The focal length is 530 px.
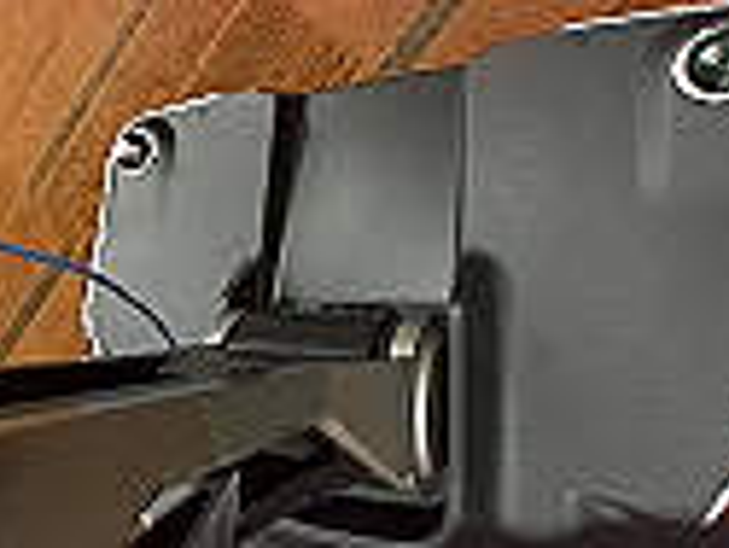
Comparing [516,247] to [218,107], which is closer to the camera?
[516,247]

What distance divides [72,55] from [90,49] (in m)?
0.04

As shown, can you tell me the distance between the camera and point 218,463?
18.9 cm

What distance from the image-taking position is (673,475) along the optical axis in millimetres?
368

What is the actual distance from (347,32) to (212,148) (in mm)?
350

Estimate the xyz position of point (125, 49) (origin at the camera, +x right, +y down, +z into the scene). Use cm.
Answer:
(-44.1, -41.5, 94.5)

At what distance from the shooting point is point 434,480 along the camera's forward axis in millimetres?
386

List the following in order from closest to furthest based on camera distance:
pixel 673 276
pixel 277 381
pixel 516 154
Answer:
pixel 277 381 < pixel 673 276 < pixel 516 154

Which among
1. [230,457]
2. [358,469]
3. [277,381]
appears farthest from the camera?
[358,469]

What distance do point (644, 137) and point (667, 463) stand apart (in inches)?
9.13

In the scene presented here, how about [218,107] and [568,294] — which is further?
[218,107]

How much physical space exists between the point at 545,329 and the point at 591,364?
0.04m

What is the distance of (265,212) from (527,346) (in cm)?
27.1

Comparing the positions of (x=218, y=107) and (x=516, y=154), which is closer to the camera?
(x=516, y=154)

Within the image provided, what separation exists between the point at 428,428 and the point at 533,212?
189mm

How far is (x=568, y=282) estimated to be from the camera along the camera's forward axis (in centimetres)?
40.6

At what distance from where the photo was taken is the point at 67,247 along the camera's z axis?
1.02 metres

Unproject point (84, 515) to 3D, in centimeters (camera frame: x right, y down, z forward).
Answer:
(-7.8, 6.8, 14.2)

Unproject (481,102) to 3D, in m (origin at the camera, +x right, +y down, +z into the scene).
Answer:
(0.098, -0.146, 0.455)

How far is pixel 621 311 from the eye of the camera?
0.39m

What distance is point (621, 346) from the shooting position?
39.0cm

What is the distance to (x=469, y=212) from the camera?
0.44m

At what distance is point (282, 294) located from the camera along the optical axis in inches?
20.43
